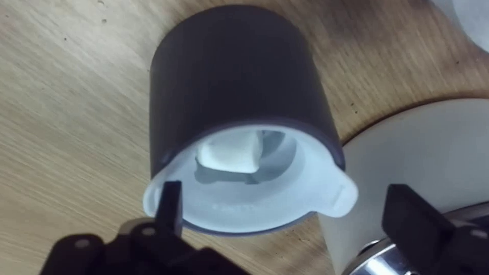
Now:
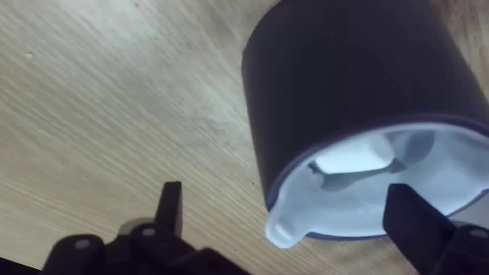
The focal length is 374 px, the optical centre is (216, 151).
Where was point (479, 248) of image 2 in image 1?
on the gripper
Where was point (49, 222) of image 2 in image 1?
[2, 253]
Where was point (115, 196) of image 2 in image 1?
[54, 224]
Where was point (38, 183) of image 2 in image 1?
out of view
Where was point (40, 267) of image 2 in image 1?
out of view
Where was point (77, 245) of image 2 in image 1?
on the gripper
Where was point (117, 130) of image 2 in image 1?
[36, 166]
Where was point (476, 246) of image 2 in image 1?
on the gripper
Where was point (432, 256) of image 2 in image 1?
on the gripper
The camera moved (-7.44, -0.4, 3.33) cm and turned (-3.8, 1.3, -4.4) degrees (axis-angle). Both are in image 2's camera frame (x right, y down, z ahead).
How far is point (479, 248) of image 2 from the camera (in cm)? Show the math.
In image 1: it moves with the camera, so can't triangulate
Depth by eye ≈ 10.7 cm
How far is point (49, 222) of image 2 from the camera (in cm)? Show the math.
In image 1: (2, 253)
Lens distortion: small
Without the rotation = (2, 253) rotated by (3.8, -1.3, 4.4) degrees = (-13, 211)
Parallax in x = -13 − 49 = -62 px
Pixels from centre = -13 − 216 = -229 px
Depth = (focal length × move right − pixels from centre × move ahead) / parallax = (374 × (-7.44) − (-229) × 3.33) / (-62) = (-2782.56 − (-762.57)) / (-62) = -2019.99 / (-62) = 32.6 cm
